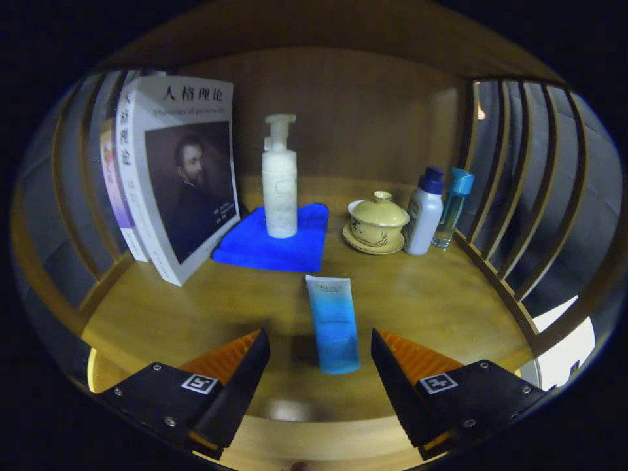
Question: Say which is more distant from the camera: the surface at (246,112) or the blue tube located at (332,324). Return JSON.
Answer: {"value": "surface at (246,112)"}

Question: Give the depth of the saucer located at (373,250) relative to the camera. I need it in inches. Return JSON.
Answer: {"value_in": 10.5}

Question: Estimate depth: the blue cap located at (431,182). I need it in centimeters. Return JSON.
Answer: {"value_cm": 22.9}

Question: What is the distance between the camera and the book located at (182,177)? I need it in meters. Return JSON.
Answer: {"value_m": 0.187}

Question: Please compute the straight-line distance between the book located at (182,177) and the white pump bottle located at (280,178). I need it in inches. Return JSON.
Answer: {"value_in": 4.4}

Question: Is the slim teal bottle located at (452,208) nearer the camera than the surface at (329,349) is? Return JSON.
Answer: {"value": false}

